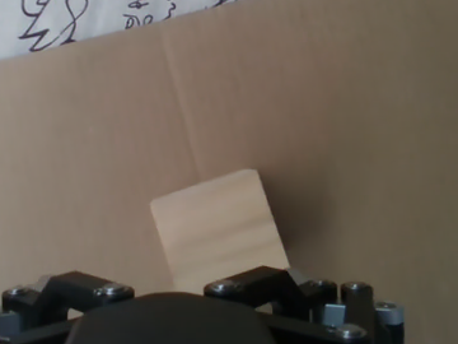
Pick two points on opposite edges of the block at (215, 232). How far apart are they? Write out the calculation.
Actual size ≈ 6.4 cm
Edge pixels: (163, 248), (273, 216)
Apparent size = √((273 − 163)² + (248 − 216)²) = 115 px
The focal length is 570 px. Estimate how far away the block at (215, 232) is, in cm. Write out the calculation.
Depth = focal length × actual size / apparent size = 570 × 6.4 / 115 = 31.7 cm
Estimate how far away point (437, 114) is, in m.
0.37
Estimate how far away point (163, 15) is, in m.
0.38
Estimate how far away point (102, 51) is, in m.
0.37
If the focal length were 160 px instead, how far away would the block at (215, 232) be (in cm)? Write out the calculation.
Depth = focal length × actual size / apparent size = 160 × 6.4 / 115 = 8.9 cm
